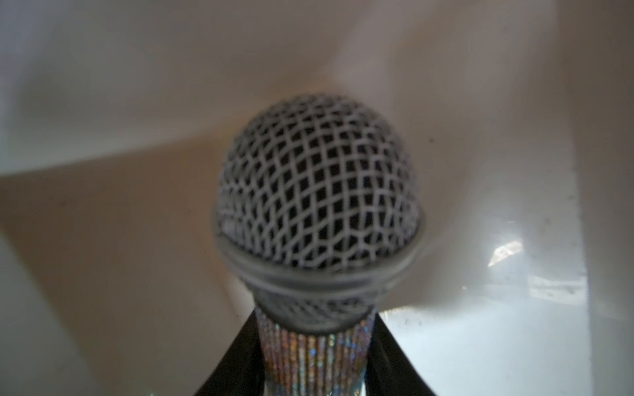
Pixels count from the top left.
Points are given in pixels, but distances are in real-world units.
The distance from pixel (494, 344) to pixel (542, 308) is 0.9 inches.
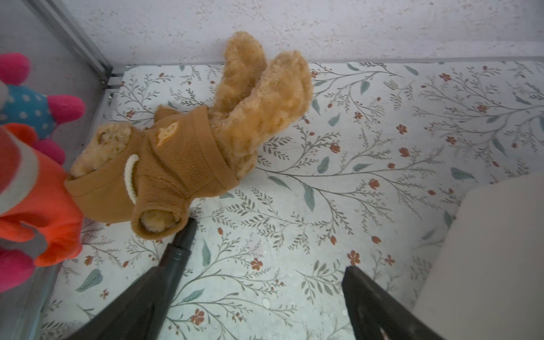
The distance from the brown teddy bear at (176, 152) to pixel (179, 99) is 7.5 inches.
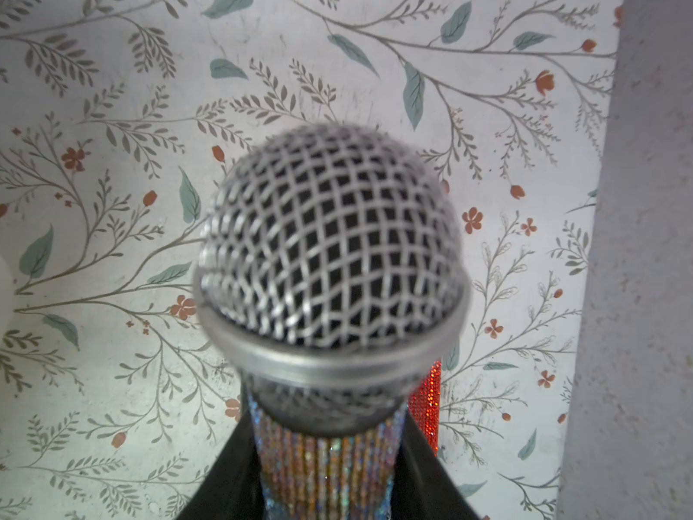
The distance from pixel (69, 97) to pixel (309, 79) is 5.7 inches.
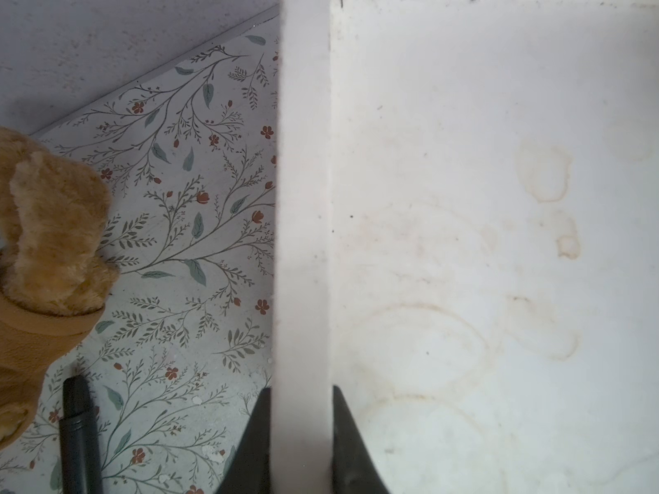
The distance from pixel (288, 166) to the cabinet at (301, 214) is 0.5 inches.
